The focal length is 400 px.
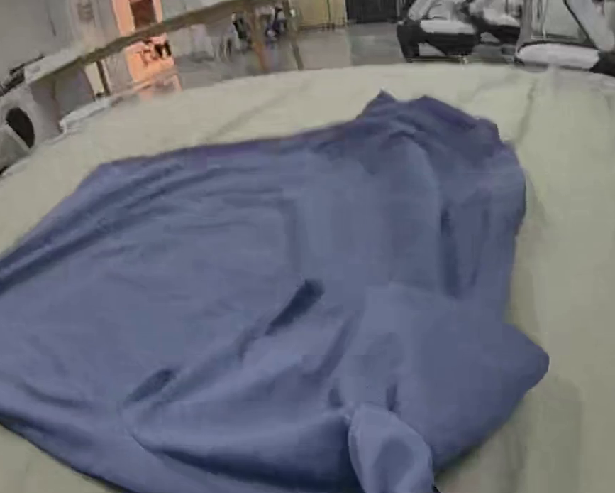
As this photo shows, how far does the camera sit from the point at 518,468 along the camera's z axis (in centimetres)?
14.8

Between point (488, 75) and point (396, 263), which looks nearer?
point (396, 263)

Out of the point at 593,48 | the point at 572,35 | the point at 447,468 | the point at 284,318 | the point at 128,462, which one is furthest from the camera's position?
the point at 572,35

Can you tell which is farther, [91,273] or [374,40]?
[374,40]

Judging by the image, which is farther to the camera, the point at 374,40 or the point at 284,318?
the point at 374,40

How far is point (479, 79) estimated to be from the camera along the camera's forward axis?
74.5cm

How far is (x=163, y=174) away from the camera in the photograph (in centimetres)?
53.8

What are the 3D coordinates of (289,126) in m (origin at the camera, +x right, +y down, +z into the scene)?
(-0.032, -0.188, 0.619)

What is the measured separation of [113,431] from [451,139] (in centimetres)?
39.9

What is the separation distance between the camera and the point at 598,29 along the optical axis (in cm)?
172.0

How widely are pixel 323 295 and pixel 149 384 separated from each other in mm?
125

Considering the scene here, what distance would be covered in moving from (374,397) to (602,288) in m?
0.182

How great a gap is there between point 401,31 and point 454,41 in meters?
0.507

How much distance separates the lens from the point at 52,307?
0.338m

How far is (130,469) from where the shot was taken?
18.3 centimetres

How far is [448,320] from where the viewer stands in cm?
20.8

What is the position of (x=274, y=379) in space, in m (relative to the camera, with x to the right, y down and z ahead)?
(-0.019, 0.070, 0.207)

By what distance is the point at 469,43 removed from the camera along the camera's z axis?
3.210m

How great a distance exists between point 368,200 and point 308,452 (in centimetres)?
24.6

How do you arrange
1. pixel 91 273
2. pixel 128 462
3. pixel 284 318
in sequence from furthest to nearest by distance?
pixel 91 273, pixel 284 318, pixel 128 462

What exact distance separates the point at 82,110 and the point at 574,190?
224.8cm

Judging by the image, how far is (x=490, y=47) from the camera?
370.9 centimetres

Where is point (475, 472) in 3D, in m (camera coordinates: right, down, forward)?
(0.075, 0.104, 0.154)
